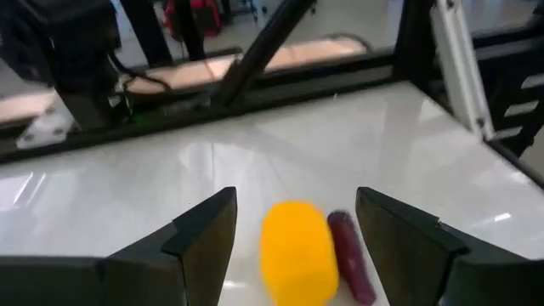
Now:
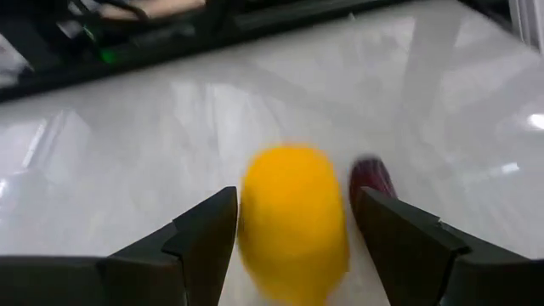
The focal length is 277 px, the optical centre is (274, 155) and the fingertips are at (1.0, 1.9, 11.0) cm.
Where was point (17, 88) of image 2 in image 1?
[65, 143]
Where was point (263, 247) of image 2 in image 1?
[265, 275]
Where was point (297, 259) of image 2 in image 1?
[295, 279]
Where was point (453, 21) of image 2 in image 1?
[414, 103]
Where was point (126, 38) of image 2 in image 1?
[155, 107]
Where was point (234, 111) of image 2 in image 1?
[240, 167]
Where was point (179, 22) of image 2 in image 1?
[201, 96]
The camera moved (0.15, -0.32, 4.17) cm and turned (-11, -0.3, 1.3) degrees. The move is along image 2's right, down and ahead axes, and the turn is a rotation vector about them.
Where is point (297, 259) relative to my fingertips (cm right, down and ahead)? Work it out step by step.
In image 1: (295, 279)
Lens distortion: small
Without the rotation = (295, 279) rotated by (11, 0.3, -1.3) degrees = (297, 219)
Shift in y = 219 - 259 = -40 px
Pixels from centre = 219 - 155 = 64 px
Depth = (focal length × move down - pixels from centre × move ahead) / shift = (277 × (-0.32) - 64 × 4.17) / (-40) = (-88.64 - 266.88) / (-40) = -355.52 / (-40) = 8.9 cm
Right of the camera = (x - centre x) × depth / focal length = (297 - 274) × 8.9 / 277 = 0.7 cm
Down from the camera = (y - centre y) × depth / focal length = (259 - 155) × 8.9 / 277 = 3.3 cm
Offset = (right, down, depth) - fingertips = (0.7, 3.3, 8.9) - (1.0, 1.9, 11.0) = (-0.3, 1.4, -2.1) cm
Between the fingers? yes
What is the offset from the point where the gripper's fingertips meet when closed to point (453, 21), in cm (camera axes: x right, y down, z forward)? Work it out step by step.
In image 1: (414, 103)
Lens distortion: small
Without the rotation = (414, 103) rotated by (11, 0.3, -1.3) degrees = (422, 41)
Shift in x = 422 - 453 = -31 px
Pixels from centre = 422 - 274 = 148 px
Depth = (focal length × move right - pixels from centre × move ahead) / shift = (277 × 0.15 - 148 × 4.17) / (-31) = (41.55 - 617.16) / (-31) = -575.61 / (-31) = 18.6 cm
Right of the camera ≈ 12.2 cm
Down from the camera ≈ -9.2 cm
Offset = (right, down, depth) - fingertips = (12.2, -9.2, 18.6) - (1.0, 1.9, 11.0) = (11.2, -11.1, 7.6) cm
Between the fingers? no
